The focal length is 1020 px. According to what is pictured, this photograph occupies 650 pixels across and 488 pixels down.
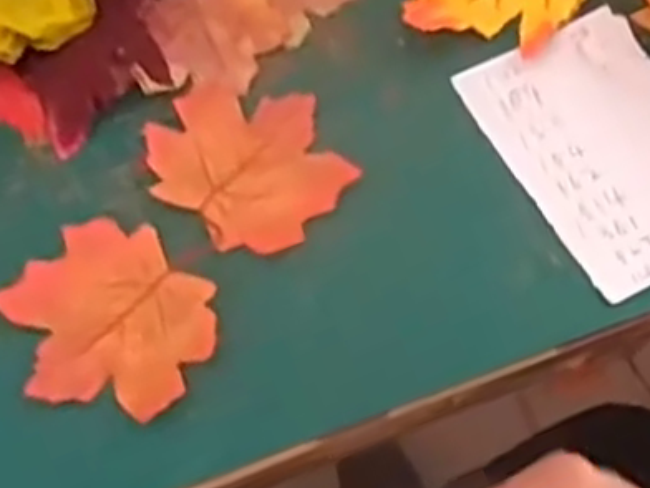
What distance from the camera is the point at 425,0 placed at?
1.625 feet

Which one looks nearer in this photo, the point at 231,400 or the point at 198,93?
the point at 231,400

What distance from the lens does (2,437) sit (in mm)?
425

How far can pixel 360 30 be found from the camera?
1.664 feet

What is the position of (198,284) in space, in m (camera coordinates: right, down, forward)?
(-0.054, 0.018, 0.450)

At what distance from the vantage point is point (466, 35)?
49.8 centimetres

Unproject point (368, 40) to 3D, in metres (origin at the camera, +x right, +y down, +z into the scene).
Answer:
(0.022, -0.100, 0.503)

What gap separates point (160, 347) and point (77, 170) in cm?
9.9

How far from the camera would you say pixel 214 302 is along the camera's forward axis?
0.45 meters

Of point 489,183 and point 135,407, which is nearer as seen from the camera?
point 135,407

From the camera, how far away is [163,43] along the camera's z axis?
0.51m

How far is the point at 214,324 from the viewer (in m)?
0.44

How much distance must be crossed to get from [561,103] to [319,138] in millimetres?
118

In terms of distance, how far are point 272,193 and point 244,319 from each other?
0.200 ft

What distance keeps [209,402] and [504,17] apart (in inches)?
9.29

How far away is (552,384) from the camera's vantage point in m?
1.11

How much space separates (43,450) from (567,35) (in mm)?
308

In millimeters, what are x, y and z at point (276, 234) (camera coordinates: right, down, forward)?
(-21, -4, 458)

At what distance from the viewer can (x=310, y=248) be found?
0.46 meters

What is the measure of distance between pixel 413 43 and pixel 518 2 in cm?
5.8

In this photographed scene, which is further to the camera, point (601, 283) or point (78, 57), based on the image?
point (78, 57)
